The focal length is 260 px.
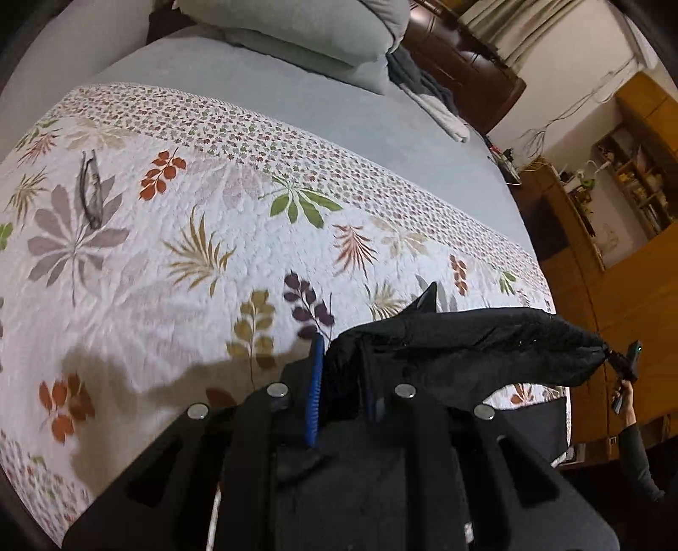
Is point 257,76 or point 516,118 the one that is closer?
point 257,76

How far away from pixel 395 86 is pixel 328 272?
1.03 meters

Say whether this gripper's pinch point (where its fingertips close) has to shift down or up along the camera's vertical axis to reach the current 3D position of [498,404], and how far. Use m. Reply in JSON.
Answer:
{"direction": "down", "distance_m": 0.220}

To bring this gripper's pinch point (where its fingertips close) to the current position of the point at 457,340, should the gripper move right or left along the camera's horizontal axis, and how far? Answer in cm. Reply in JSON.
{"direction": "right", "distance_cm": 7.6}

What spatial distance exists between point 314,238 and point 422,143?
626 mm

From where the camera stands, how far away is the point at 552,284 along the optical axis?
1.51 m

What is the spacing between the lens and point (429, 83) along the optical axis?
0.92 meters

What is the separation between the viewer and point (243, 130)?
0.39 metres

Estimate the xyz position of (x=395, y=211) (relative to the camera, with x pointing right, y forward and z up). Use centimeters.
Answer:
(11.0, 51.0, 13.8)

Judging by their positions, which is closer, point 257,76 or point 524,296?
point 257,76

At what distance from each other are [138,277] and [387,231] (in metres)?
0.41

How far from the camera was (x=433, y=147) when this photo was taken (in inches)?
30.86

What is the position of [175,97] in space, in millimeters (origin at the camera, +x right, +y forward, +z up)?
(-317, 329, 348)

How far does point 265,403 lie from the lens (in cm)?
6.9

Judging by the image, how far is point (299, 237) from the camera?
1.178 ft

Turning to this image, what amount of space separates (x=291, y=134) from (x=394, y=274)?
332 millimetres

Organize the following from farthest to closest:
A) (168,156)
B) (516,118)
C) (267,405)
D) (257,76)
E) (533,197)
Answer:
1. (533,197)
2. (516,118)
3. (257,76)
4. (168,156)
5. (267,405)

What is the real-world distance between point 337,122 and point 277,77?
0.23m

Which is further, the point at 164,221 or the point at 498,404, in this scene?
the point at 498,404

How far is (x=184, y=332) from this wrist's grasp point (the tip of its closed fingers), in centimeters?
18.5

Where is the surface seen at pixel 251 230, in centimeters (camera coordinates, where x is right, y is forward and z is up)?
(-11.6, 31.9, 6.3)

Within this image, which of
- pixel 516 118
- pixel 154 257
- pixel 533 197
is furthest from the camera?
pixel 533 197

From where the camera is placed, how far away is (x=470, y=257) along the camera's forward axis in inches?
23.30

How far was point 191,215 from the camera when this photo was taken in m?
0.28

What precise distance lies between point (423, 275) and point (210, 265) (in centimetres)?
36.7

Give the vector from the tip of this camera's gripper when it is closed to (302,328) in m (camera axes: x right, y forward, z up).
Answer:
(-0.045, 0.172, -0.023)

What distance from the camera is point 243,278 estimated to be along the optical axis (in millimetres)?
288
